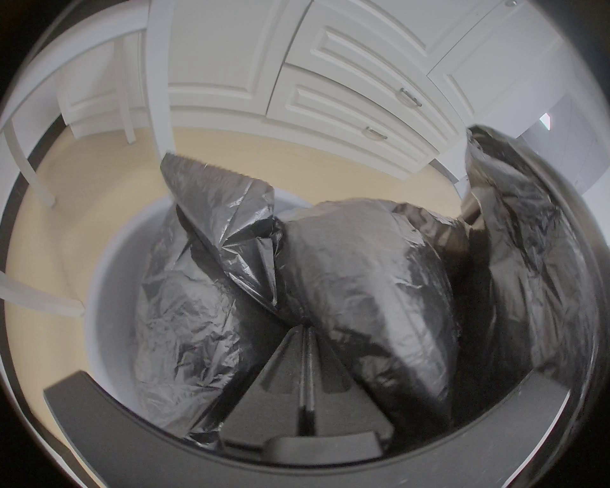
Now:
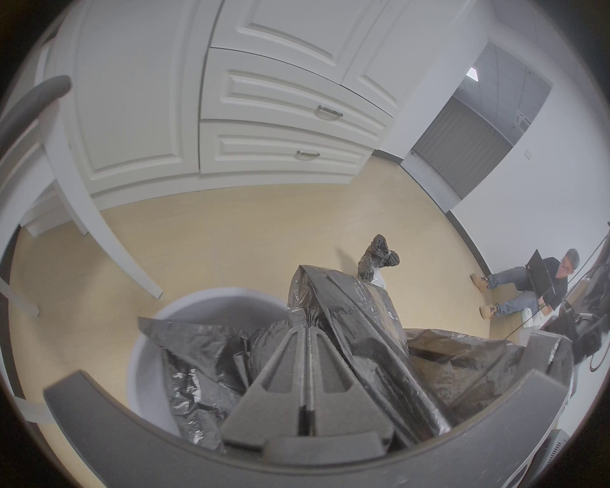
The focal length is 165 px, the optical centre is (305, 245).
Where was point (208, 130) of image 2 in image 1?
[288, 76]
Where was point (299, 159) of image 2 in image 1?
[366, 135]
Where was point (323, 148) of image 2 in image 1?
[393, 134]
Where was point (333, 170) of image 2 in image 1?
[394, 160]
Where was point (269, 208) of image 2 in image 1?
[323, 173]
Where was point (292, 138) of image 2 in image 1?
[367, 111]
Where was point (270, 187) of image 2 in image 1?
[328, 155]
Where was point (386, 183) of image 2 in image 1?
[438, 196]
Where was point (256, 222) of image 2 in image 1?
[307, 181]
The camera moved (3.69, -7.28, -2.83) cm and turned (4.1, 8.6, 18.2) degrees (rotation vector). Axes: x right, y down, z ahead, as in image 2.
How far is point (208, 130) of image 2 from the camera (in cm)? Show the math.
Match in image 1: (288, 76)
Lens distortion: too large to triangulate
Depth ≈ 35.7 cm
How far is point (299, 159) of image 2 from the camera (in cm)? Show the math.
Match in image 1: (366, 135)
Lens distortion: too large to triangulate
Depth ≈ 61.2 cm
